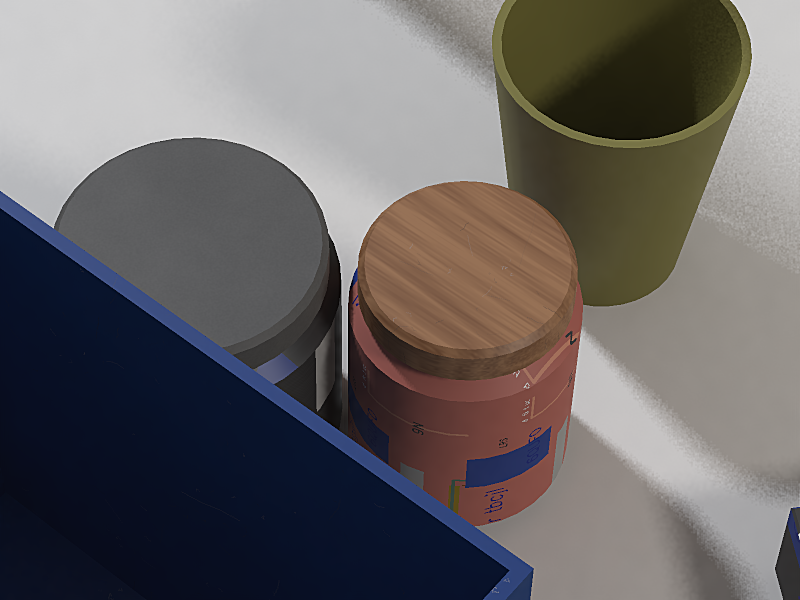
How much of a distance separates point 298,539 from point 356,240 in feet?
0.698

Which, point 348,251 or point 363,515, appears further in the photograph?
point 348,251

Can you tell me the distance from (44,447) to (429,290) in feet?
0.410

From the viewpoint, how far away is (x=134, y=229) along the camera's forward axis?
0.779 meters

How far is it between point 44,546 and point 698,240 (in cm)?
24.6

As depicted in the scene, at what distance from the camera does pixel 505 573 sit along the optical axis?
63.0 centimetres

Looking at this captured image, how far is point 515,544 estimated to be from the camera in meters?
0.828

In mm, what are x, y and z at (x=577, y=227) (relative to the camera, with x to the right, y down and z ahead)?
(57, -23, 839)

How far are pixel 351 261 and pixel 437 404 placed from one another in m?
0.132

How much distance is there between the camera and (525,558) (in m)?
0.825

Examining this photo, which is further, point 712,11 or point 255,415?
point 712,11

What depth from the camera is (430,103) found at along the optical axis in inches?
36.66

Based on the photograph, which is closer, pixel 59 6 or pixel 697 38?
pixel 697 38

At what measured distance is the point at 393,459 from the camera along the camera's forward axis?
2.639 feet

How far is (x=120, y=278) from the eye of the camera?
676 mm

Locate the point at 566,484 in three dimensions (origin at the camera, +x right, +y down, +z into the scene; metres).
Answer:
(0.053, 0.059, 0.841)

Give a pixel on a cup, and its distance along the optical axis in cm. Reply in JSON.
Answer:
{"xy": [618, 96], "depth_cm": 88.1}

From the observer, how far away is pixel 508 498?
81.6 cm
